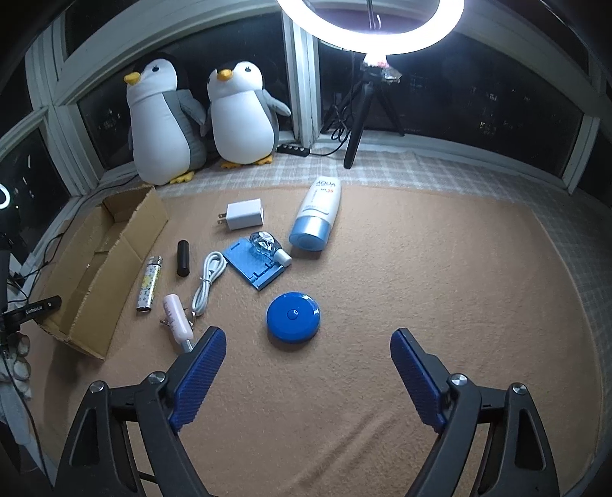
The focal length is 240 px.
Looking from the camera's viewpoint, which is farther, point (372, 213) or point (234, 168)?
point (234, 168)

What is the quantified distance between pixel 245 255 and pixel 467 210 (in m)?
0.34

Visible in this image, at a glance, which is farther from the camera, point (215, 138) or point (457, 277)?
point (215, 138)

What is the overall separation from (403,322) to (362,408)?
0.09 m

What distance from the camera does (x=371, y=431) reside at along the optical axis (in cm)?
15.5

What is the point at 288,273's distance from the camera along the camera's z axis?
258 millimetres

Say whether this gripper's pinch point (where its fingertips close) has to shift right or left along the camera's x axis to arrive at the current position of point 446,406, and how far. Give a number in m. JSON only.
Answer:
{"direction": "right", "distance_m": 0.045}

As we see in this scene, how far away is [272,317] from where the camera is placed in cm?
21.3

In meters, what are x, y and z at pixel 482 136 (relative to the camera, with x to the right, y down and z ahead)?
(0.442, -0.327, 0.406)

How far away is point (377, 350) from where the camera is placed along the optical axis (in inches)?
7.87

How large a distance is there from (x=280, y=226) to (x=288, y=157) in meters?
0.21

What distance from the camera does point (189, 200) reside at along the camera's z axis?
1.202 ft

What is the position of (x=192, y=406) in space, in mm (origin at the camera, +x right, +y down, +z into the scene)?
(-42, 52, 68)

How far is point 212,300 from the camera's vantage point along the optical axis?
0.793 ft

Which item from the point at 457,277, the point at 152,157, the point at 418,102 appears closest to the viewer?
the point at 457,277

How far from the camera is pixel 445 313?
0.21 metres

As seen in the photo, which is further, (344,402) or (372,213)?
(372,213)

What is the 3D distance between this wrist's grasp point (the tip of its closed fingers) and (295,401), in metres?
0.09

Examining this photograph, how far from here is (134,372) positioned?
188 mm

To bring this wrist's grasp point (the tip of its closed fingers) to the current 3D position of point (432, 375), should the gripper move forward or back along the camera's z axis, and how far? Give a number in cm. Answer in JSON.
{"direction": "back", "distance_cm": 5.8}

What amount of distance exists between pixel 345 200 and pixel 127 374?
0.36m

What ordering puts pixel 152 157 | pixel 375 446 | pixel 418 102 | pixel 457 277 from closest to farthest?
pixel 375 446 → pixel 457 277 → pixel 152 157 → pixel 418 102

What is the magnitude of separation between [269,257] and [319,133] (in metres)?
0.34

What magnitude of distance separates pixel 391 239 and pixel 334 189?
0.10m

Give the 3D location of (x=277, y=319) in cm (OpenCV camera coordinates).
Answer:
(-2.8, 4.9, 21.1)

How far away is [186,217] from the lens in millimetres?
337

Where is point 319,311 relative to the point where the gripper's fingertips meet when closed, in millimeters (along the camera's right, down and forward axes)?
(11, 6, 87)
